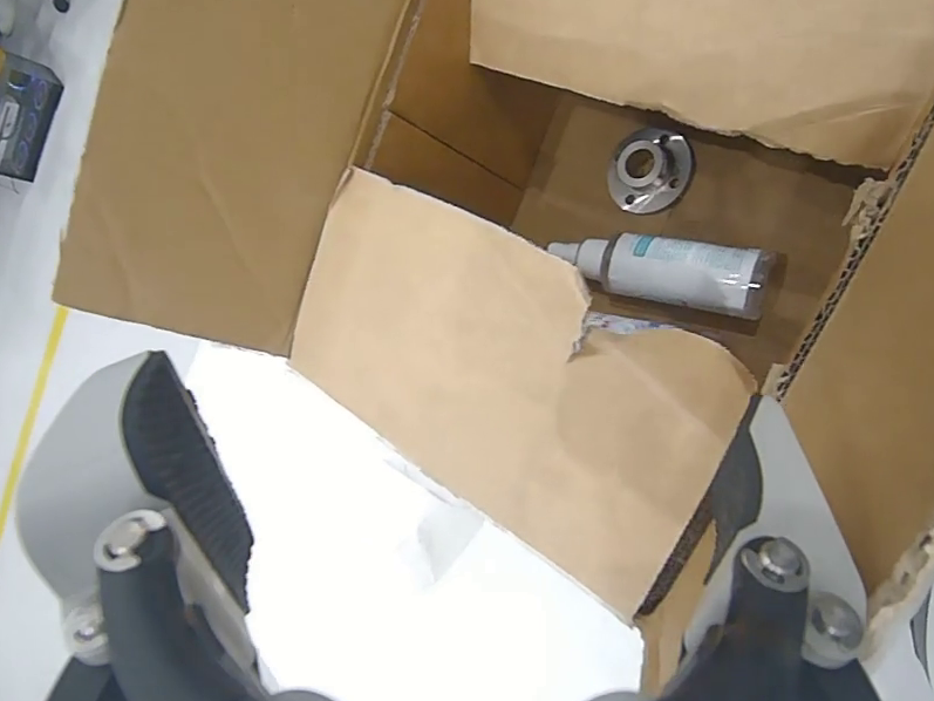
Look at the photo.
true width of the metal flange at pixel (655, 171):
5.1 cm
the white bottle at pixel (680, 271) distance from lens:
32.2 cm
